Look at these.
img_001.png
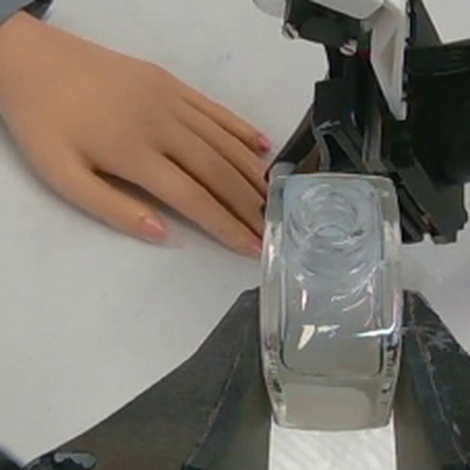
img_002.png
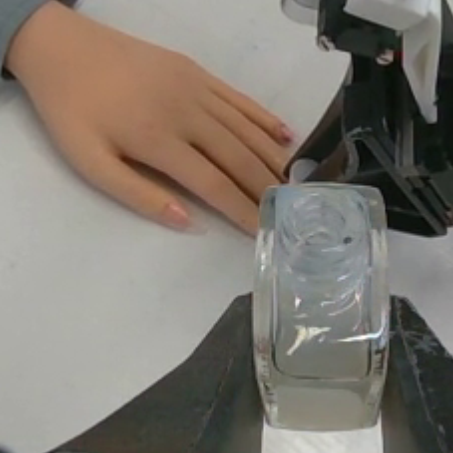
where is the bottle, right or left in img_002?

Right.

